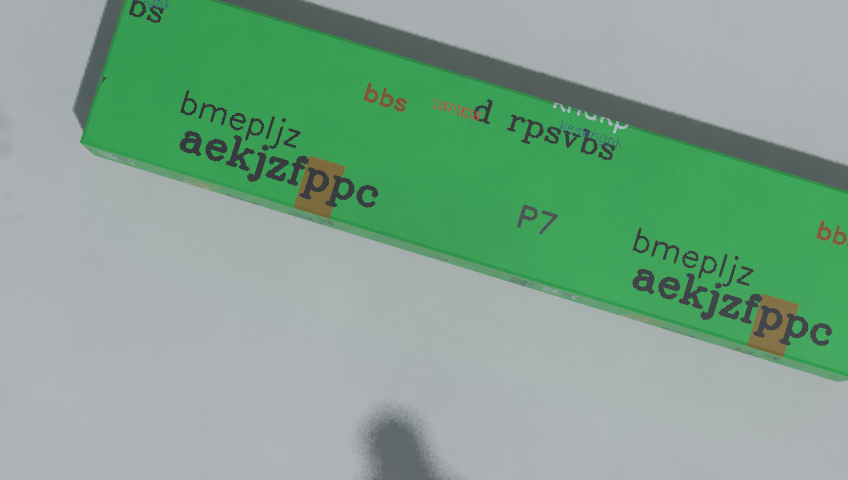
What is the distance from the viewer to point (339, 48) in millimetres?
866

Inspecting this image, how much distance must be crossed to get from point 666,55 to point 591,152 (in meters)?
0.054

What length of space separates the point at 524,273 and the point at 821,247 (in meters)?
0.077

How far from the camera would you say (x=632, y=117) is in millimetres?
904

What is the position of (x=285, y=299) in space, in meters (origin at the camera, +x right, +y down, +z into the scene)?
(-0.037, 0.016, 0.901)

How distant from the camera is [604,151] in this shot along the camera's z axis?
86.4 cm

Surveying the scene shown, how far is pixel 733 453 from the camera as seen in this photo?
89.9cm

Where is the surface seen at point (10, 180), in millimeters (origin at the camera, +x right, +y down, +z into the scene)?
(-112, -16, 903)

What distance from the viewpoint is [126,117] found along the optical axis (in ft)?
2.838

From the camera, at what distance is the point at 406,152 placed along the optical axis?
86.4 cm

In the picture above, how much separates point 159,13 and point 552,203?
0.113 meters

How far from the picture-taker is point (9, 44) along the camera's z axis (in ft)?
2.972

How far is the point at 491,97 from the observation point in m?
0.865

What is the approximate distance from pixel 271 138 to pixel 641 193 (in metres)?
0.096

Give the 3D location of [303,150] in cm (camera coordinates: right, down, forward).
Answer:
(-3.1, -2.3, 86.4)

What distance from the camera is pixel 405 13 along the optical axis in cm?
90.6

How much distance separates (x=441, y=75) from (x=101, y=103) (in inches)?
3.47

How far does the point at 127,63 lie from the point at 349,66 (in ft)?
0.188
